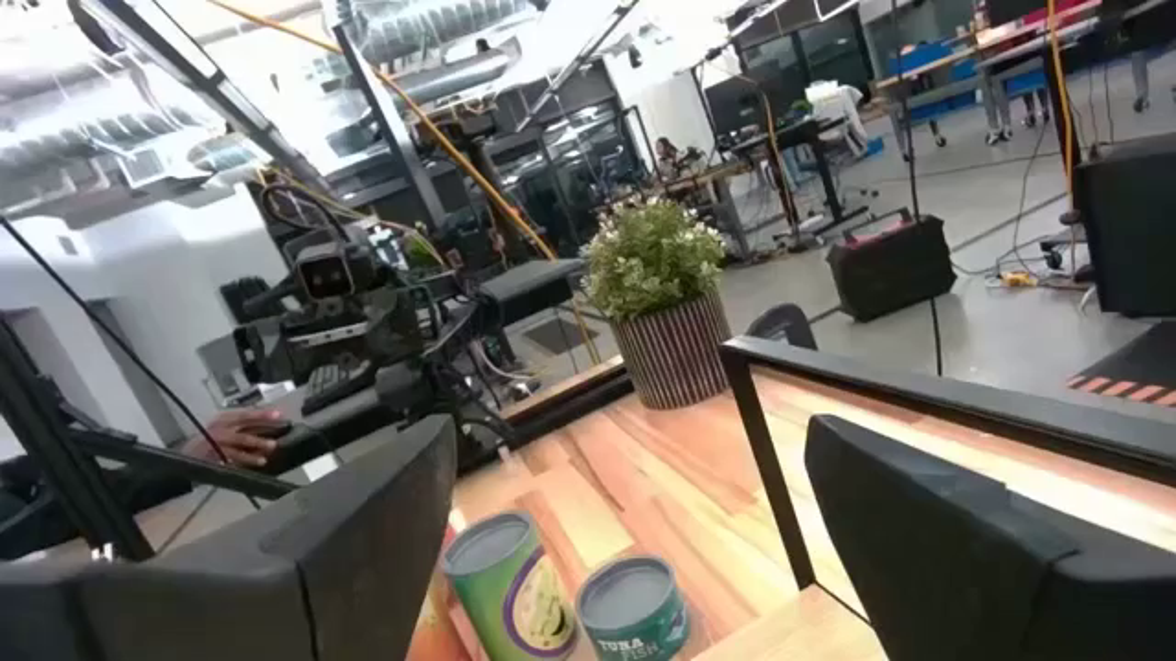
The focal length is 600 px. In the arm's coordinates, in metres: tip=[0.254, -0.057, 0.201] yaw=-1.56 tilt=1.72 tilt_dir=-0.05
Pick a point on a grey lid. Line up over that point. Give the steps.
Grey lid: at (627, 590)
Where the gripper would land: below the picture
Gap right in the picture ≈ -0.052 m
Gap up in the picture ≈ 0.231 m
Picture right, in the arm's axes = (cos(yaw), sin(yaw)) = (cos(-1.56), sin(-1.56)) = (0.011, -1.000)
Picture up, in the arm's axes = (-sin(yaw), cos(yaw)) = (1.000, 0.011)
Move = gap right × picture right + gap up × picture up = -0.052 × (0.011, -1.000) + 0.231 × (1.000, 0.011) = (0.230, 0.055) m
Target = tip + move = (0.254, -0.057) + (0.230, 0.055) = (0.484, -0.002) m
Length of the move = √(0.230² + 0.055²) = 0.236 m
Lined up before moving (within 0.02 m)? 0.236 ≥ 0.02, so no
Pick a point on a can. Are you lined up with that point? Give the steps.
Can: at (500, 570)
Where the gripper would land: below the picture
Gap right in the picture ≈ -0.117 m
Gap up in the picture ≈ 0.217 m
Picture right, in the arm's axes = (cos(yaw), sin(yaw)) = (cos(-1.56), sin(-1.56)) = (0.011, -1.000)
Picture up, in the arm's axes = (-sin(yaw), cos(yaw)) = (1.000, 0.011)
Move = gap right × picture right + gap up × picture up = -0.117 × (0.011, -1.000) + 0.217 × (1.000, 0.011) = (0.216, 0.119) m
Target = tip + move = (0.254, -0.057) + (0.216, 0.119) = (0.470, 0.062) m
Length of the move = √(0.216² + 0.119²) = 0.247 m
Lined up (within 0.02 m)? 0.247 ≥ 0.02, so no
